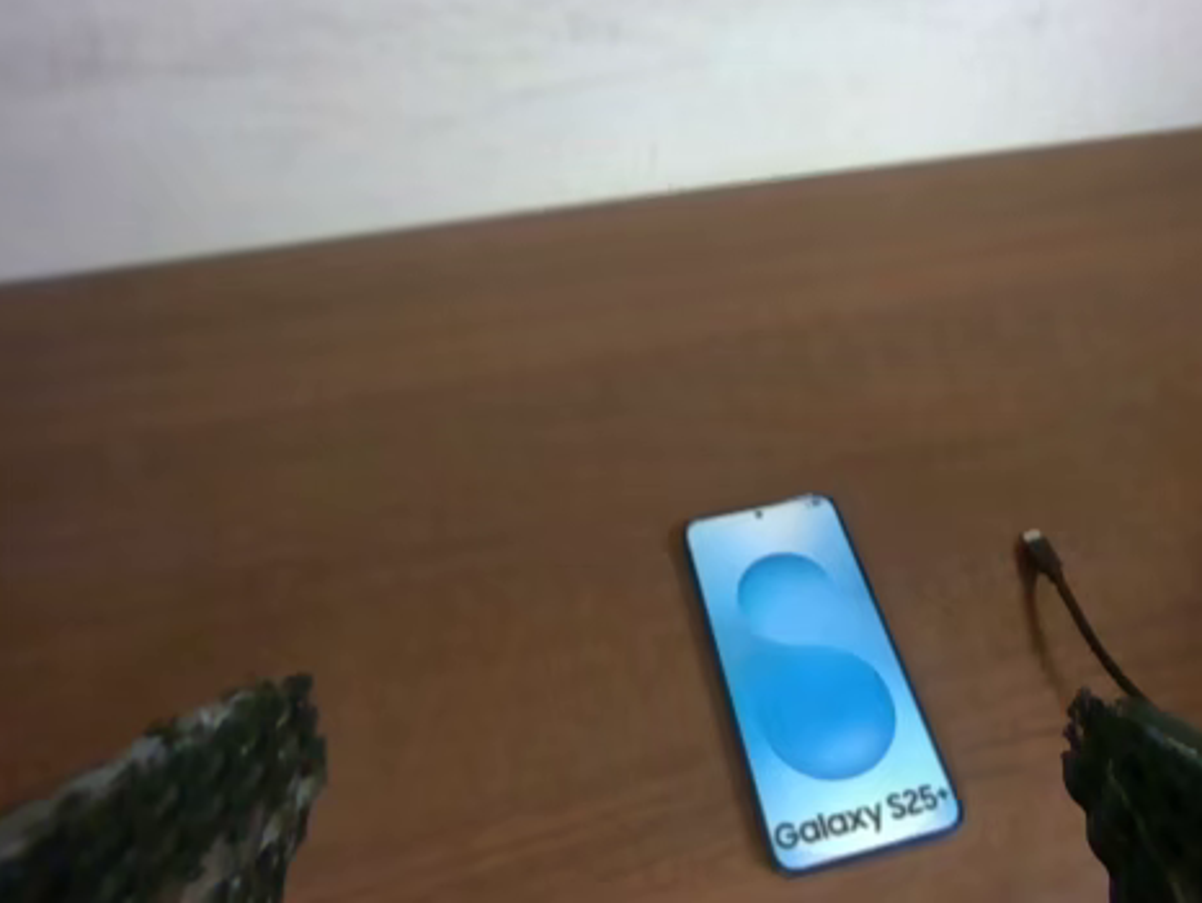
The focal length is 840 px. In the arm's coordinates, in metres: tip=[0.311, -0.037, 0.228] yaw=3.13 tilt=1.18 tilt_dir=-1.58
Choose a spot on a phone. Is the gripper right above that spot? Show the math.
Phone: at (855, 790)
Where the gripper would land: below the picture
Offset right in the picture ≈ 0.056 m
Offset up in the picture ≈ 0.073 m
Picture right, in the arm's axes = (cos(yaw), sin(yaw)) = (cos(3.13), sin(3.13)) = (-1.000, 0.012)
Picture up, in the arm's axes = (-sin(yaw), cos(yaw)) = (-0.012, -1.000)
Move = offset right × picture right + offset up × picture up = 0.056 × (-1.000, 0.012) + 0.073 × (-0.012, -1.000) = (-0.057, -0.072) m
Goal = tip + move = (0.311, -0.037) + (-0.057, -0.072) = (0.254, -0.109) m
Distance to move = √((-0.057)² + (-0.072)²) = 0.092 m
Lined up (within 0.02 m)? 0.092 ≥ 0.02, so no
